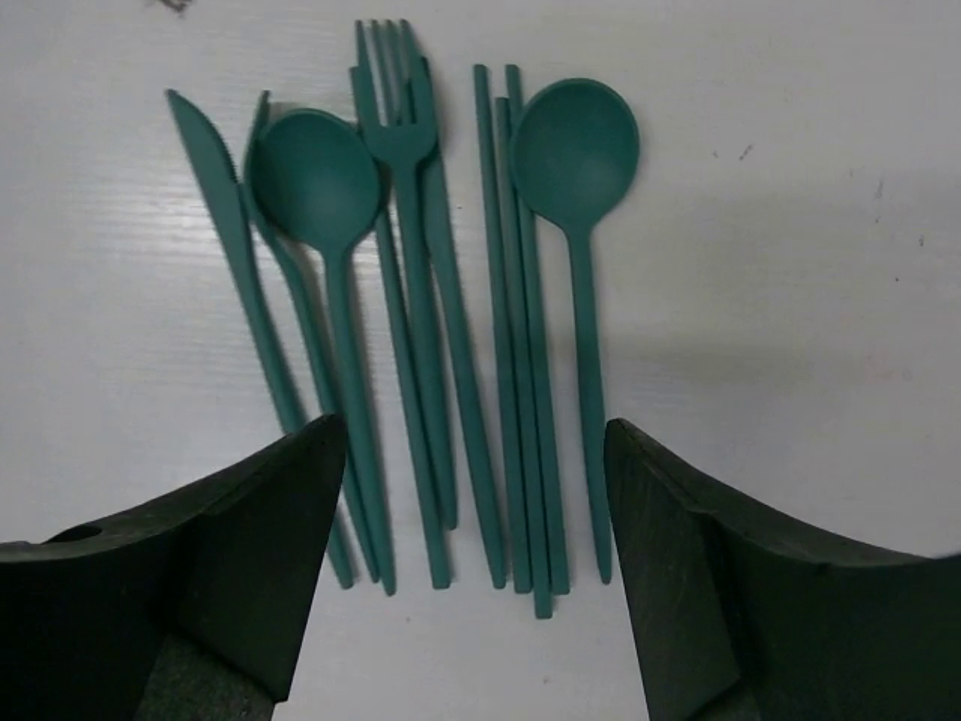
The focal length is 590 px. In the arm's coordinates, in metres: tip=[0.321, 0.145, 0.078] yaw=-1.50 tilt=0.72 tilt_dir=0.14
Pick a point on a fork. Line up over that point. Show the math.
Fork: at (398, 126)
Going straight down, the gripper lands at: (491, 382)
Error right in the picture ≈ -0.028 m
Error up in the picture ≈ 0.086 m
Picture right, in the arm's axes = (cos(yaw), sin(yaw)) = (cos(-1.50), sin(-1.50)) = (0.071, -0.997)
Picture up, in the arm's axes = (-sin(yaw), cos(yaw)) = (0.997, 0.071)
Move = error right × picture right + error up × picture up = -0.028 × (0.071, -0.997) + 0.086 × (0.997, 0.071) = (0.084, 0.034) m
New position = tip + move = (0.321, 0.145) + (0.084, 0.034) = (0.405, 0.179) m
Length of the move = √(0.084² + 0.034²) = 0.091 m
Lined up already (within 0.02 m)? 0.091 ≥ 0.02, so no
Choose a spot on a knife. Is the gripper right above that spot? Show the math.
Knife: at (241, 284)
Going straight down, the gripper lands at: (491, 382)
Error right in the picture ≈ -0.089 m
Error up in the picture ≈ 0.035 m
Picture right, in the arm's axes = (cos(yaw), sin(yaw)) = (cos(-1.50), sin(-1.50)) = (0.071, -0.997)
Picture up, in the arm's axes = (-sin(yaw), cos(yaw)) = (0.997, 0.071)
Move = error right × picture right + error up × picture up = -0.089 × (0.071, -0.997) + 0.035 × (0.997, 0.071) = (0.029, 0.091) m
New position = tip + move = (0.321, 0.145) + (0.029, 0.091) = (0.350, 0.236) m
Length of the move = √(0.029² + 0.091²) = 0.096 m
Lined up (within 0.02 m)? 0.096 ≥ 0.02, so no
